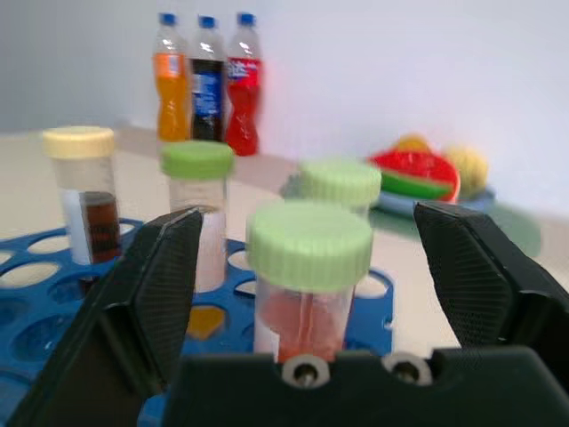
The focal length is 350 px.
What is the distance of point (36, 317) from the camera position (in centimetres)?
15.5

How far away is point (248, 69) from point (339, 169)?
536 mm

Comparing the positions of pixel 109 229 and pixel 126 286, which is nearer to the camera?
pixel 126 286

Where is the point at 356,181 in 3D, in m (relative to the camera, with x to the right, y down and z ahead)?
(0.030, -0.014, 0.142)

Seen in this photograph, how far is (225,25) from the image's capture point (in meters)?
0.659

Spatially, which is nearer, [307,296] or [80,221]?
[307,296]

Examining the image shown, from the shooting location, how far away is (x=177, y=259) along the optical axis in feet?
0.272

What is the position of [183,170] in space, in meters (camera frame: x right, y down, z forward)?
(-0.044, -0.020, 0.160)

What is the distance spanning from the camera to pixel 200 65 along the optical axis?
660 mm

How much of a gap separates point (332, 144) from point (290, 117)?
0.318ft

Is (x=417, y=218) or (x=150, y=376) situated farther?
(x=417, y=218)

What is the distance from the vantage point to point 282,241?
0.279 ft

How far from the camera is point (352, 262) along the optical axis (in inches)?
3.33

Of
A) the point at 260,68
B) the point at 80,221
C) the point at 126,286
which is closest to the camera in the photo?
the point at 126,286

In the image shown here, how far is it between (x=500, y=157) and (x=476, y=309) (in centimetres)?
52.3

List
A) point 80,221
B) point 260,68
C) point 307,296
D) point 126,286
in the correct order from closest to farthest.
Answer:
point 126,286 < point 307,296 < point 80,221 < point 260,68

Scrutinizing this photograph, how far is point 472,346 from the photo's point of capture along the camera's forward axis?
7.4 cm

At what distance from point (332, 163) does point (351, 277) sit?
83mm

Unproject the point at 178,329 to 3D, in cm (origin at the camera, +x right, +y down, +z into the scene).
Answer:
(-2.4, 2.6, 8.0)

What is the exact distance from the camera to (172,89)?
28.19 inches

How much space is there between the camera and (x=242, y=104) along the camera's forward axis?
65.6 centimetres

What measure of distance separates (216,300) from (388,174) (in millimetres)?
303

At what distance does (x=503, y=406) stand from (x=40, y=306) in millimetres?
186
